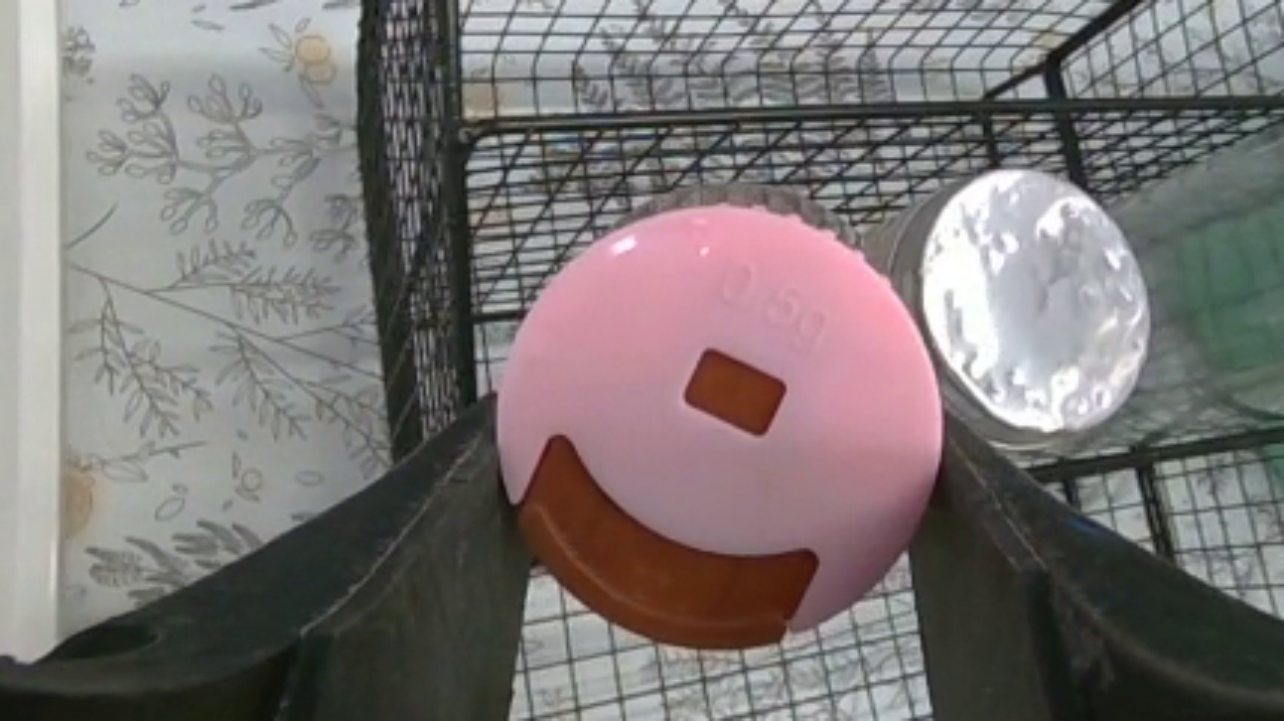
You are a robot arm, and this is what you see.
At what distance from the camera does the pink cap appear? -> Roughly 12.6 cm.
Please work out how wide the pink cap is. -> Roughly 4.8 cm.
